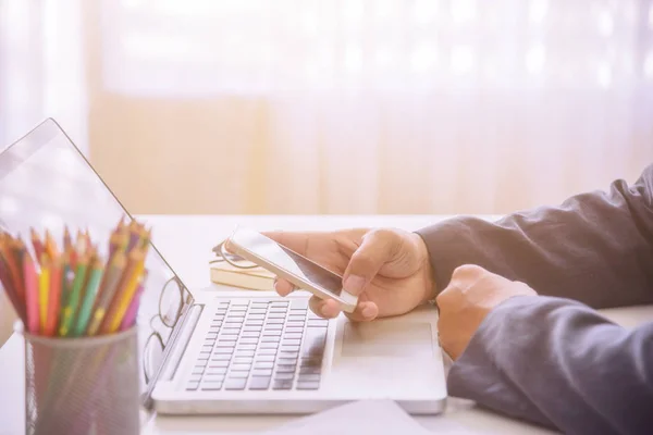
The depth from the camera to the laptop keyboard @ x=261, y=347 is 1.18 m.
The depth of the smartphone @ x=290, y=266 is 1.23 m.
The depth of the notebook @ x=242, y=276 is 1.41 m.
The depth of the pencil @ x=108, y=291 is 0.93 m.
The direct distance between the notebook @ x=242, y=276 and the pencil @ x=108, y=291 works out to 0.48 m.
